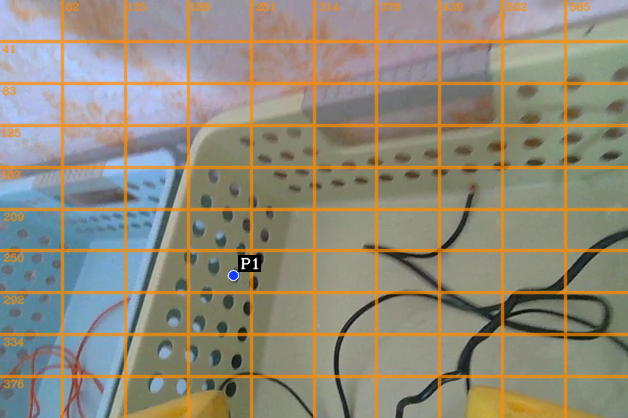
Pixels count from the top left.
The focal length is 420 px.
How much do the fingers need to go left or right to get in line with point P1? left 6.2 centimetres
